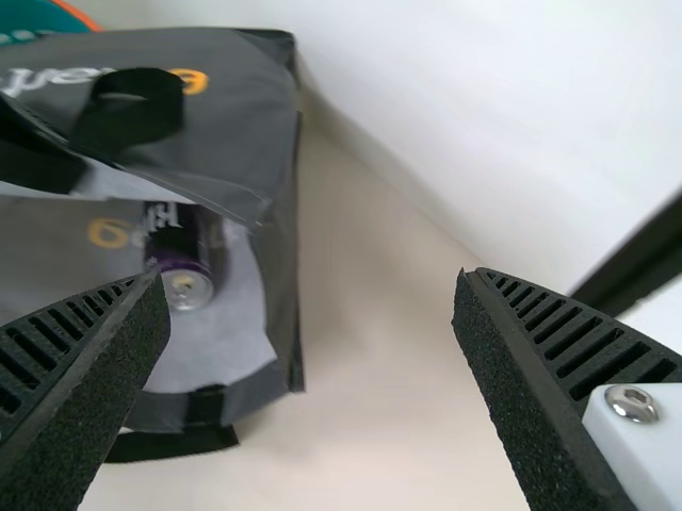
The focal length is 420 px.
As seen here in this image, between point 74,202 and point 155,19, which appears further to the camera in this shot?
point 155,19

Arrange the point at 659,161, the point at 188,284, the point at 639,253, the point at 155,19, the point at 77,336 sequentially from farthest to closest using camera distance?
the point at 155,19 > the point at 188,284 > the point at 639,253 > the point at 659,161 > the point at 77,336

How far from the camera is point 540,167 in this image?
0.33 m

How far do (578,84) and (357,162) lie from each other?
0.932ft

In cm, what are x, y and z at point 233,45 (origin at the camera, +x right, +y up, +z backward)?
(-10.6, 20.5, -40.6)

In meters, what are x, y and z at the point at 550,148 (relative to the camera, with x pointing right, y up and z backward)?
(0.157, 0.080, -0.313)

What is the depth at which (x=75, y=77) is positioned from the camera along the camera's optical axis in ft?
1.11

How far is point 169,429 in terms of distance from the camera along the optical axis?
297 mm

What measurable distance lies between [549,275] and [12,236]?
0.49 metres

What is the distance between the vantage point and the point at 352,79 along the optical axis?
44.6 centimetres

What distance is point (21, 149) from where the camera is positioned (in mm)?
221

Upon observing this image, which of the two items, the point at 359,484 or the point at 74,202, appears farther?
the point at 74,202

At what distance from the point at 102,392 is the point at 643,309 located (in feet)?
1.25

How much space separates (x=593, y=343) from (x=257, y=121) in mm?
274

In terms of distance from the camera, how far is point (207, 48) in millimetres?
393

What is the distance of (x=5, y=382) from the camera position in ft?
0.23

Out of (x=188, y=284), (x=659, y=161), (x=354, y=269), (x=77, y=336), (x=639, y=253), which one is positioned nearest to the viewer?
(x=77, y=336)

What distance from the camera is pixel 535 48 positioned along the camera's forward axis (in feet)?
0.92

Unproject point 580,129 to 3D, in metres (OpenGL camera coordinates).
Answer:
(0.165, 0.087, -0.288)

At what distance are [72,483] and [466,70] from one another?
1.155 ft

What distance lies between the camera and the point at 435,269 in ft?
1.45

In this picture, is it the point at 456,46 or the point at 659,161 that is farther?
the point at 456,46

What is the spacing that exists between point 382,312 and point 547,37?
264 mm
